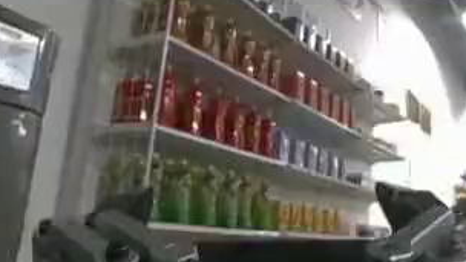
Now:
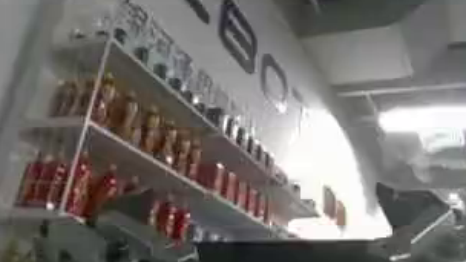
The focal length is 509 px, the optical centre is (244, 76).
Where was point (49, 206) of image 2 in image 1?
[143, 118]
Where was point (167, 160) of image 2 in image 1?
[249, 70]
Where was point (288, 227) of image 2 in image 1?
[374, 132]
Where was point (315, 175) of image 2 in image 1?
[396, 80]
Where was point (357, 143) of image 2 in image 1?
[439, 45]
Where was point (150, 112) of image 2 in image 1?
[227, 25]
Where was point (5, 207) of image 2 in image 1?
[103, 124]
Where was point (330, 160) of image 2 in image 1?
[411, 64]
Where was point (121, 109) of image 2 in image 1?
[199, 24]
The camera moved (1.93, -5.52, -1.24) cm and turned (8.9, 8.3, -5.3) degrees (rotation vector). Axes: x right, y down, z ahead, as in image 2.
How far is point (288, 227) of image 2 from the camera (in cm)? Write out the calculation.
In image 1: (374, 132)
Lens distortion: small
Without the rotation = (374, 132) rotated by (-8.9, -8.3, 5.3) degrees = (291, 220)
Shift in y = 220 - 227 = -7 px, too small to triangulate
Depth: about 407.7 cm
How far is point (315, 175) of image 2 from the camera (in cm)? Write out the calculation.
In image 1: (396, 80)
Lens distortion: small
Without the rotation = (396, 80) rotated by (-8.9, -8.3, 5.3) degrees = (316, 169)
Shift in y = 169 - 175 = -6 px, too small to triangulate
Depth: about 505.4 cm
